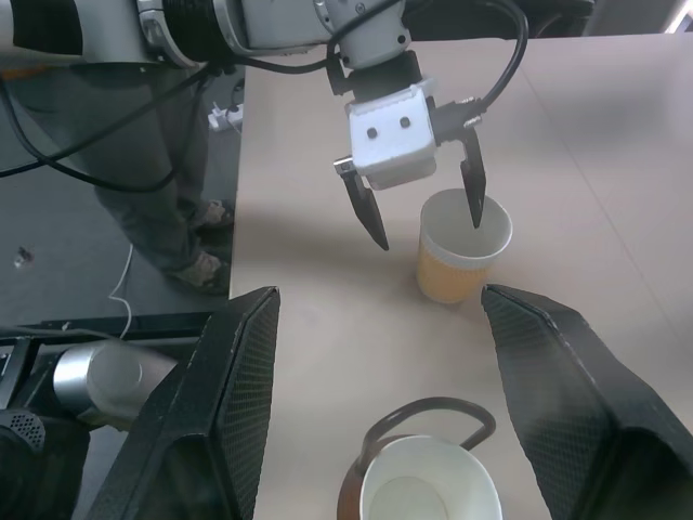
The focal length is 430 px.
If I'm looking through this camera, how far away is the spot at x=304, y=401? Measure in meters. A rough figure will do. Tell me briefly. Seen from the camera, the spot at x=304, y=401 lies at a depth of 0.33 meters.
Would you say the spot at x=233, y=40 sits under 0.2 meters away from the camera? No.
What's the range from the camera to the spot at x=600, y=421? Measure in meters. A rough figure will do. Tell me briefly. The z-distance from the camera to the spot at x=600, y=421 is 0.06 meters.
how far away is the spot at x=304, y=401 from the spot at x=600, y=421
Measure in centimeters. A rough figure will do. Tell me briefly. Measured point to point, the spot at x=600, y=421 and the spot at x=304, y=401 are 28 centimeters apart.
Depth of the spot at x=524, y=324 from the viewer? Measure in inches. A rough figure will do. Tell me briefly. The spot at x=524, y=324 is at a depth of 3 inches.
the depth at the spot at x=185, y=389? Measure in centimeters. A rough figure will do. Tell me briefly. In this image, the depth of the spot at x=185, y=389 is roughly 7 centimeters.
